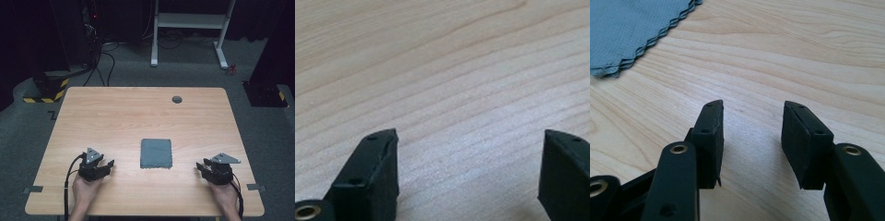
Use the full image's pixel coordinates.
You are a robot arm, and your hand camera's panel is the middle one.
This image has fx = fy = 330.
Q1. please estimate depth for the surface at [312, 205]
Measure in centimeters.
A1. 6.6 cm

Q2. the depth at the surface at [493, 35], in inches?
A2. 6.5 in

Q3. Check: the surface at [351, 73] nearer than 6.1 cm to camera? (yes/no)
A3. no

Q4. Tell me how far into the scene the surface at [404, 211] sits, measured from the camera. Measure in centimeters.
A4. 10.7 cm

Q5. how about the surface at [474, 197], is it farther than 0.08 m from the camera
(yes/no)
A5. yes

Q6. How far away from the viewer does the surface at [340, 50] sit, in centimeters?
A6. 15.2 cm

